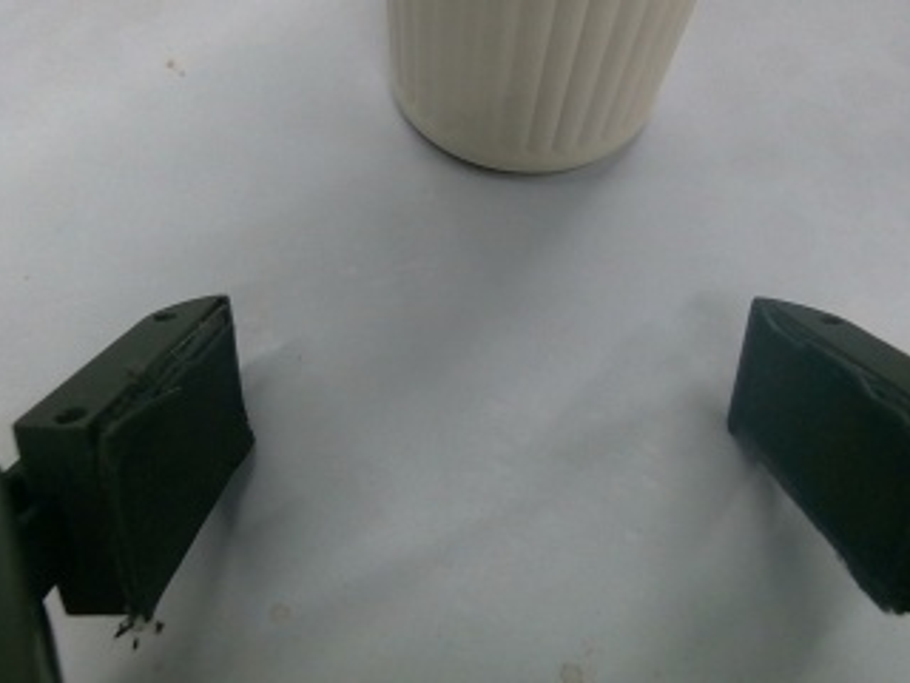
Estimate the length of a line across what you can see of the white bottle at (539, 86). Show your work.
True span ≈ 5.1 cm
Edges: (393, 86), (658, 86)
Span in pixels = 658 - 393 = 265 px
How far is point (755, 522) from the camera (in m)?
0.097
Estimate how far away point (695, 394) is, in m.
0.106
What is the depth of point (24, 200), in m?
0.119
